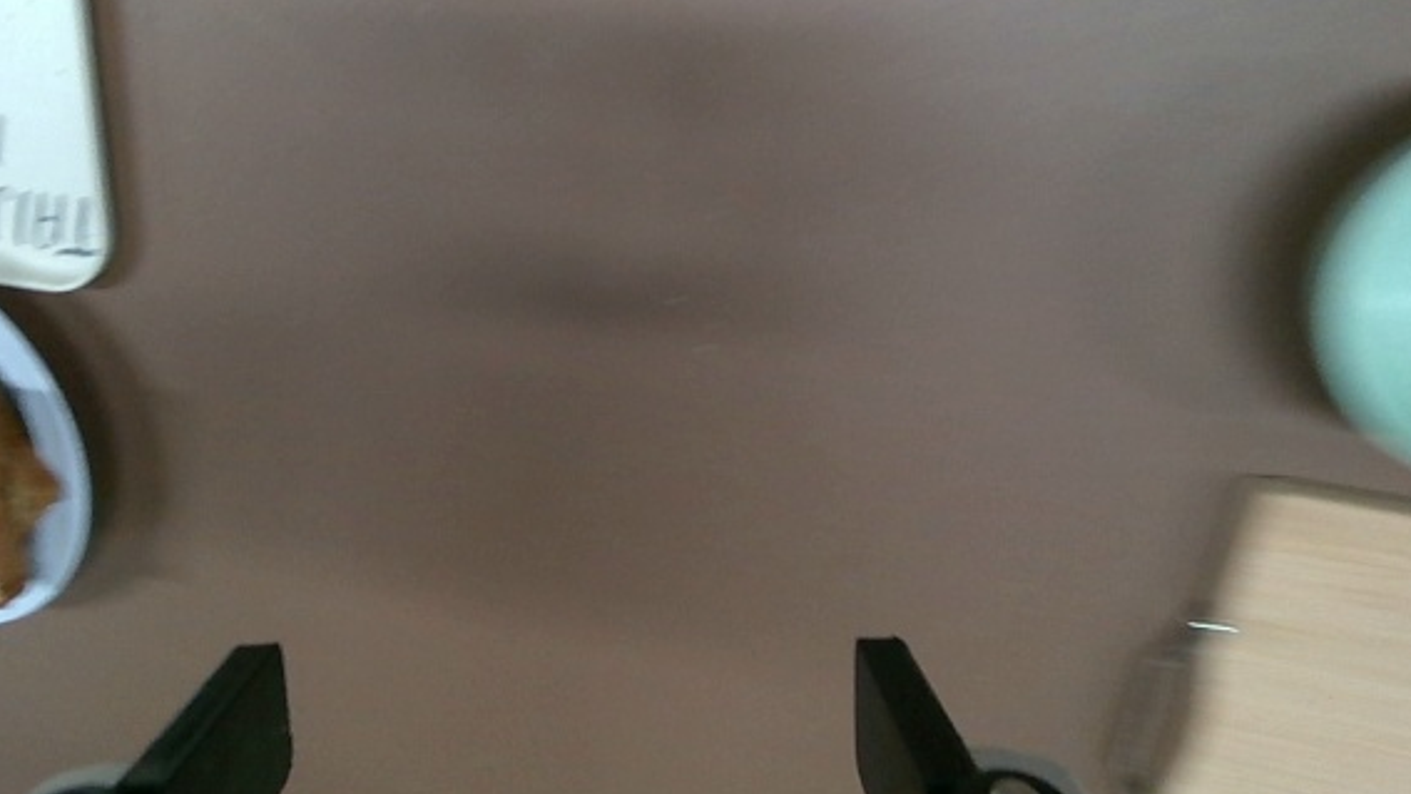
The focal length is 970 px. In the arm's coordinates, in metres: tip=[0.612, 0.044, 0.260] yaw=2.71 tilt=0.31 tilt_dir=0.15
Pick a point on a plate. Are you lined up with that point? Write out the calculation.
Plate: at (1369, 277)
Spot straight below the gripper: (763, 279)
Gap right in the picture ≈ 0.218 m
Gap up in the picture ≈ 0.015 m
Picture right, in the arm's axes = (cos(yaw), sin(yaw)) = (cos(2.71), sin(2.71)) = (-0.908, 0.418)
Picture up, in the arm's axes = (-sin(yaw), cos(yaw)) = (-0.418, -0.908)
Move = gap right * picture right + gap up * picture up = 0.218 * (-0.908, 0.418) + 0.015 * (-0.418, -0.908) = (-0.204, 0.078) m
Target = tip + move = (0.612, 0.044) + (-0.204, 0.078) = (0.408, 0.122) m
Length of the move = sqrt((-0.204)^2 + 0.078^2) = 0.218 m
Lined up (within 0.02 m)? 0.218 >= 0.02, so no
